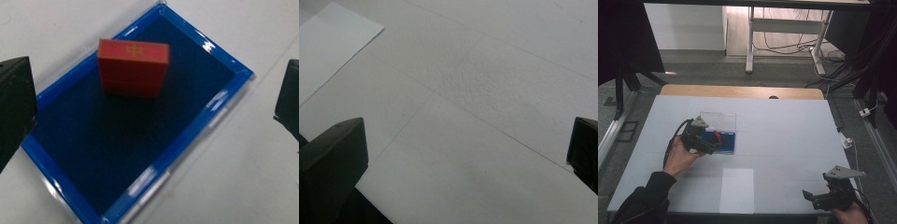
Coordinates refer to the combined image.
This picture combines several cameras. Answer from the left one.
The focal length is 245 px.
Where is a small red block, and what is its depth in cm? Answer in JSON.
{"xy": [133, 68], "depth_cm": 11.6}
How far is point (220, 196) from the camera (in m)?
0.14
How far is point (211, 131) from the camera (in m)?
0.16
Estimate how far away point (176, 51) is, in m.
0.16
